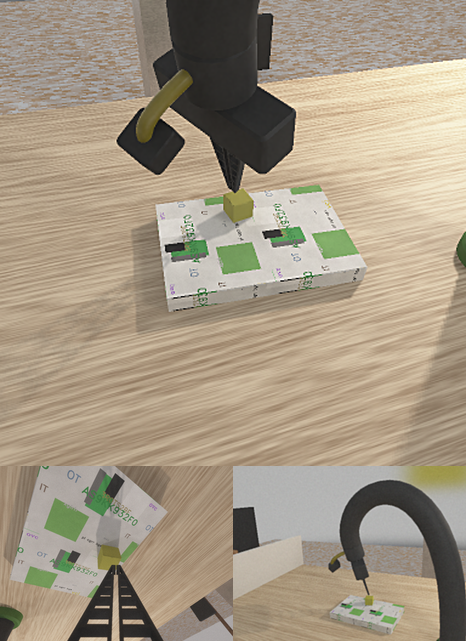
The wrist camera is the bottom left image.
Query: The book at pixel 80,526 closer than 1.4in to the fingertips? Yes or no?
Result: No.
